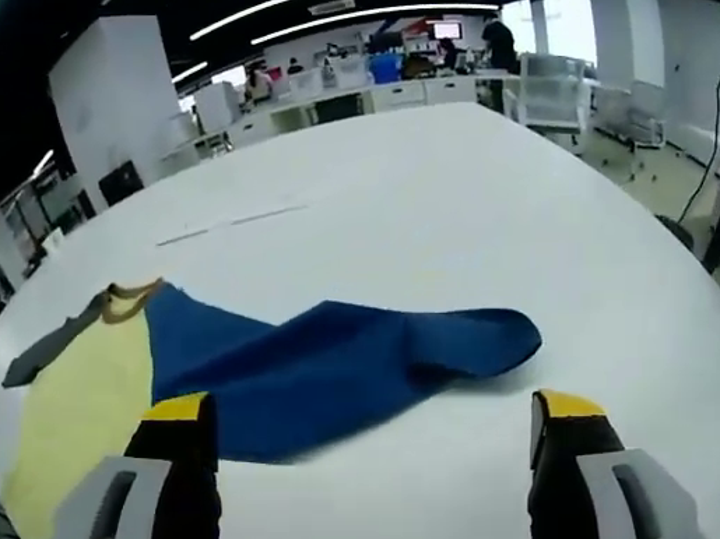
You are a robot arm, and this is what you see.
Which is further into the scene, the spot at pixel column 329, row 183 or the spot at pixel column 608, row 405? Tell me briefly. I'd go with the spot at pixel column 329, row 183.
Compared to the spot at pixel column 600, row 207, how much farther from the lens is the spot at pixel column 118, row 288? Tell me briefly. The spot at pixel column 118, row 288 sits 0.08 m further back.
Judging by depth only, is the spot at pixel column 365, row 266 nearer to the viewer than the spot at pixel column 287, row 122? yes
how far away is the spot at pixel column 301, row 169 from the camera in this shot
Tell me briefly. The depth is 0.54 m.
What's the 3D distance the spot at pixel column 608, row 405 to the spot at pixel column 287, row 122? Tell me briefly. Close to 2.71 m.
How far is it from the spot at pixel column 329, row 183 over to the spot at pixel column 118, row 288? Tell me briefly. It's about 0.37 m.
